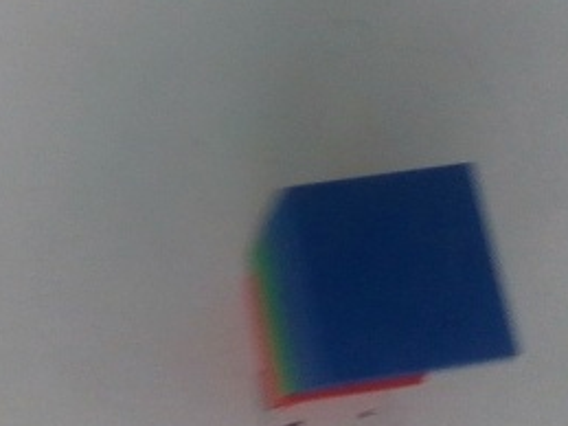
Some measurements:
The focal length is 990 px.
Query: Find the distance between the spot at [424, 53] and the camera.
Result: Estimated at 41.3 cm.
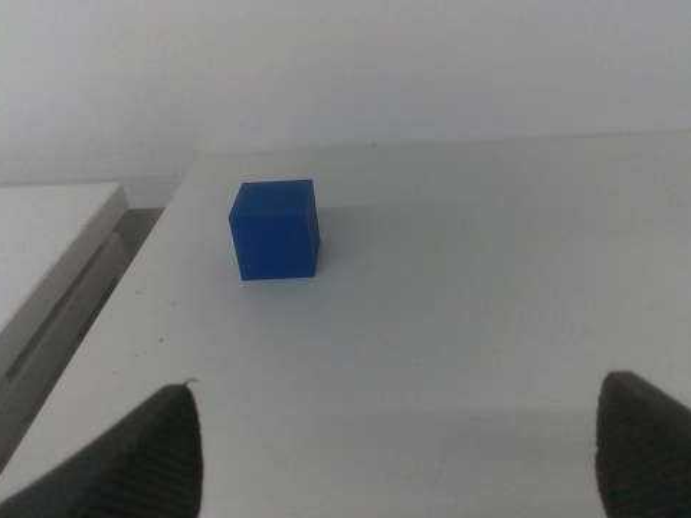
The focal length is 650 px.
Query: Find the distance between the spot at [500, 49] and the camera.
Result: Estimated at 56.0 cm.
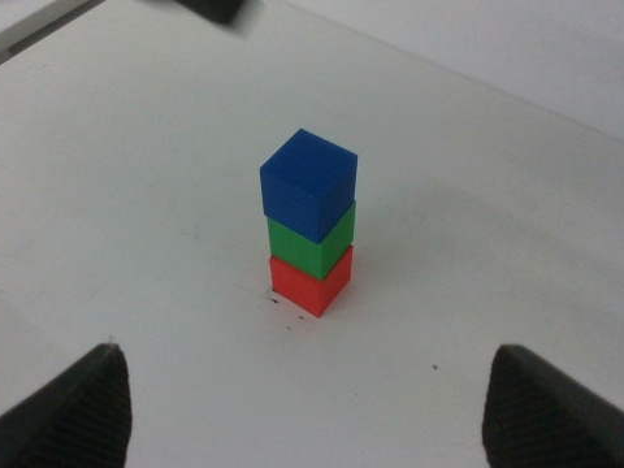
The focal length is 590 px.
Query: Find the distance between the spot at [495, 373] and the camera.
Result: Estimated at 11.6 cm.
